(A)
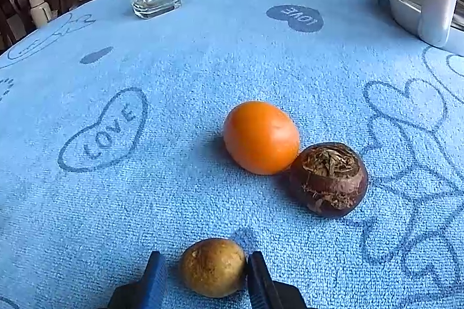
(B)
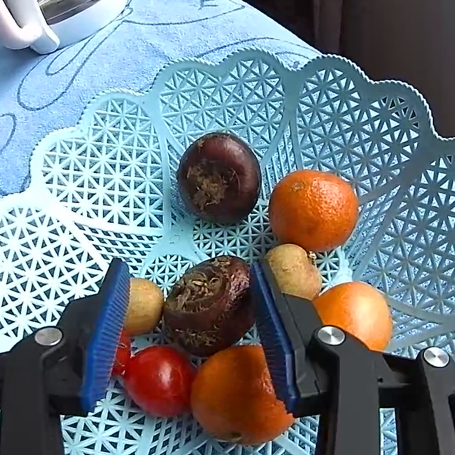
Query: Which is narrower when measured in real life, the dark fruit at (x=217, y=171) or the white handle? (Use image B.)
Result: dark fruit
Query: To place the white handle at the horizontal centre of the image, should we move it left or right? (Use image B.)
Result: right
